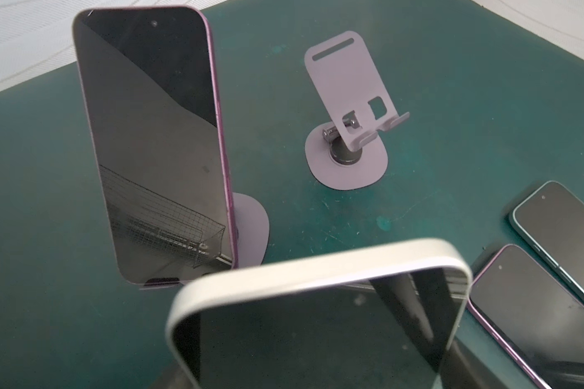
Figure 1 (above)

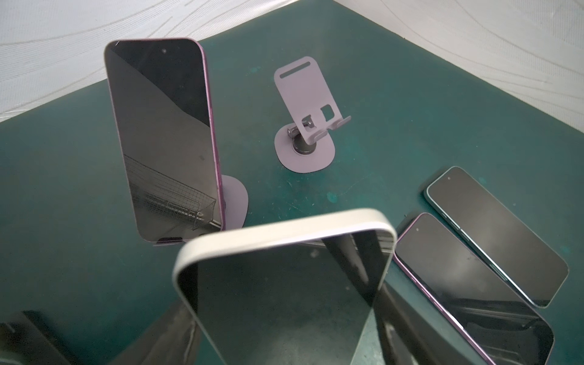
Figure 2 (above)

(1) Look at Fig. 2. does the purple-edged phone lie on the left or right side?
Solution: Left
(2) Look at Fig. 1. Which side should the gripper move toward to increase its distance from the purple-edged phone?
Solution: Right
